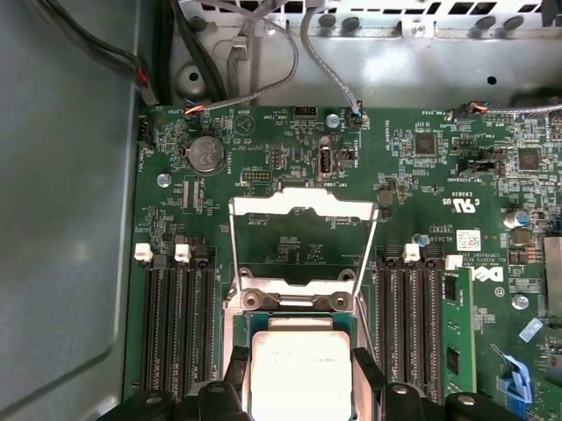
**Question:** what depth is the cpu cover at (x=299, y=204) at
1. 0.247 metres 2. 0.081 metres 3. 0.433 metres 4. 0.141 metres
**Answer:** 4

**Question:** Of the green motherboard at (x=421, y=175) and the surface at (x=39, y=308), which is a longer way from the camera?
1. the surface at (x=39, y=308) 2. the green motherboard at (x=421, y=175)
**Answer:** 2

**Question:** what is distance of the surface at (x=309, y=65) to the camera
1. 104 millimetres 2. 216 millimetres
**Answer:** 2

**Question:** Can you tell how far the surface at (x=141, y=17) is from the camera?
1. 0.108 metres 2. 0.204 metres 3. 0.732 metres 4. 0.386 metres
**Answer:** 2

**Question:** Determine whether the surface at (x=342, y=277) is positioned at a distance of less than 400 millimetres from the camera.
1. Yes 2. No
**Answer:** 1

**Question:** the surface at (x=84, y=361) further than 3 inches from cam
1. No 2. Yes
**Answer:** 2

